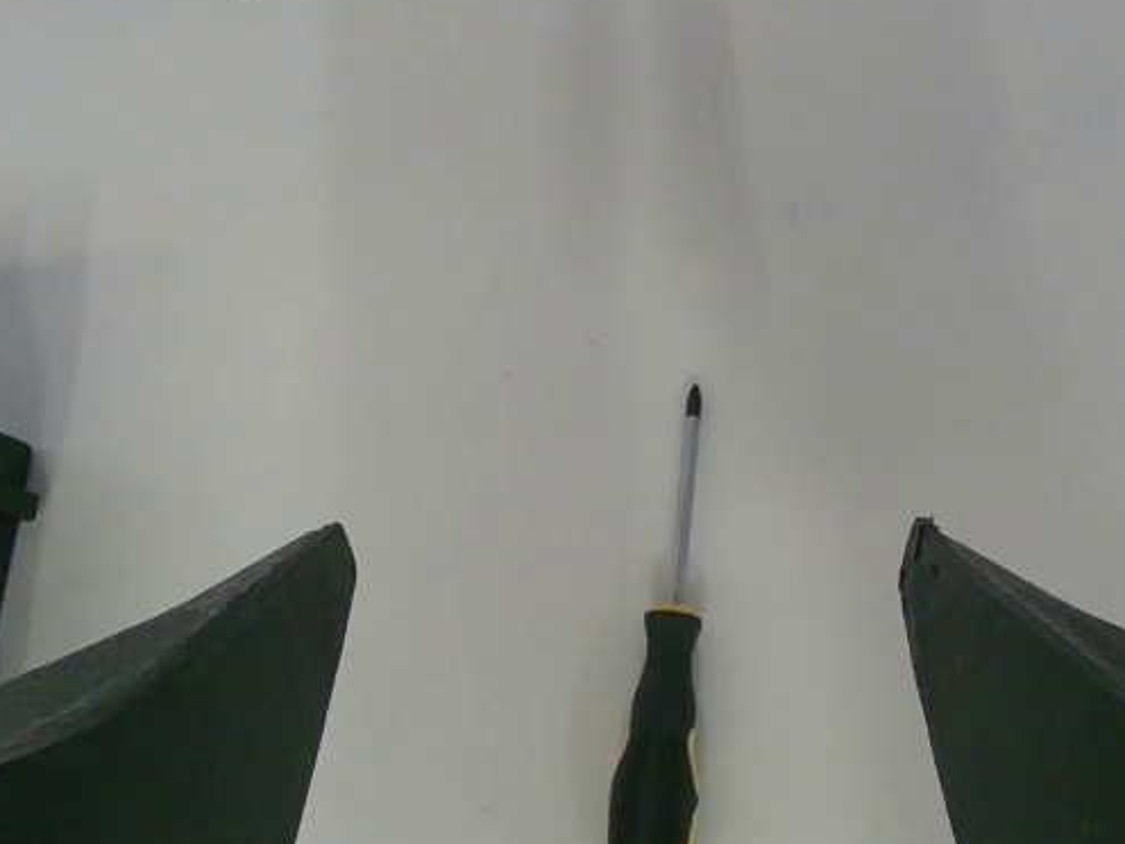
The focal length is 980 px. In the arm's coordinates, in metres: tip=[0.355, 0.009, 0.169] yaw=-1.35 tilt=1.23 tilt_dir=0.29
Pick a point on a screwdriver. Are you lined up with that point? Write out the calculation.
Screwdriver: at (670, 645)
Where the gripper would land, going straight down: (724, 660)
Error right in the image: about -0.014 m
Error up in the image: about 0.002 m
Image right, in the arm's axes = (cos(yaw), sin(yaw)) = (cos(-1.35), sin(-1.35)) = (0.219, -0.976)
Image up, in the arm's axes = (-sin(yaw), cos(yaw)) = (0.976, 0.219)
Move = error right * image right + error up * image up = -0.014 * (0.219, -0.976) + 0.002 * (0.976, 0.219) = (-0.001, 0.014) m
Goal = tip + move = (0.355, 0.009) + (-0.001, 0.014) = (0.354, 0.023) m
Length of the move = sqrt((-0.001)^2 + 0.014^2) = 0.014 m
Lined up (within 0.02 m)? 0.014 < 0.02, so yes
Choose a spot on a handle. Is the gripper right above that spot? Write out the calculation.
Handle: at (656, 765)
Where the gripper would land, going straight down: (724, 660)
Error right in the image: about -0.017 m
Error up in the image: about -0.031 m
Image right, in the arm's axes = (cos(yaw), sin(yaw)) = (cos(-1.35), sin(-1.35)) = (0.219, -0.976)
Image up, in the arm's axes = (-sin(yaw), cos(yaw)) = (0.976, 0.219)
Move = error right * image right + error up * image up = -0.017 * (0.219, -0.976) + (-0.031) * (0.976, 0.219) = (-0.034, 0.010) m
Goal = tip + move = (0.355, 0.009) + (-0.034, 0.010) = (0.321, 0.019) m
Length of the move = sqrt((-0.034)^2 + 0.010^2) = 0.035 m
Lined up (within 0.02 m)? 0.035 >= 0.02, so no
